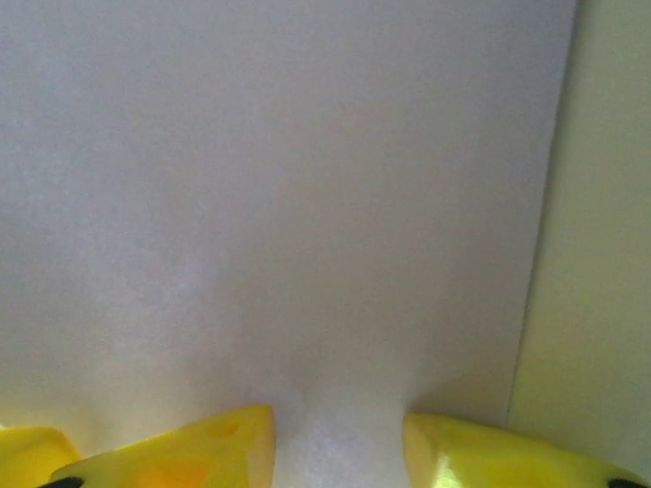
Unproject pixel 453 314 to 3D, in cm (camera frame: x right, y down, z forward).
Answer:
(2.0, 1.1, 7.3)

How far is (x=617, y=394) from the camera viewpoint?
66 millimetres

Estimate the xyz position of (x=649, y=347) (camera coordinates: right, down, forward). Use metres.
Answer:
(0.042, 0.013, 0.060)

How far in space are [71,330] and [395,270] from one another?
65 mm

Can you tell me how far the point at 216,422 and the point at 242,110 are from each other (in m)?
0.05

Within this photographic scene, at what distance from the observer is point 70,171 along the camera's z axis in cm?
8.6

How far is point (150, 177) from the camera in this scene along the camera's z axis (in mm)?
83

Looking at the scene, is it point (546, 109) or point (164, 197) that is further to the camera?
point (164, 197)

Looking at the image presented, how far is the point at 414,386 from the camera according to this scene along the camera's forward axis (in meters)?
0.08

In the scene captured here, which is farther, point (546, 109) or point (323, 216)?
point (323, 216)

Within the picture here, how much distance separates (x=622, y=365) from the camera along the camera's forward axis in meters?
0.06

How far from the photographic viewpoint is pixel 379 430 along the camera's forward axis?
0.304 ft

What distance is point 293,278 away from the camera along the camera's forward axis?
0.08 meters

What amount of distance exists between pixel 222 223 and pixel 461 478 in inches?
2.14

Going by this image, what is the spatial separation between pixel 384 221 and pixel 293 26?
0.03 m

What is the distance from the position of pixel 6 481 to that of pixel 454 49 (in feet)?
0.28

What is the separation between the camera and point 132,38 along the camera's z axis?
0.08m

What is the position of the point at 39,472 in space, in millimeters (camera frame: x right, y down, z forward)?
(-47, 38, 79)

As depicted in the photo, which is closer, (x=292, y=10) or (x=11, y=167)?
(x=292, y=10)

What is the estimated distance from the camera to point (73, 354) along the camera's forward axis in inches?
3.76
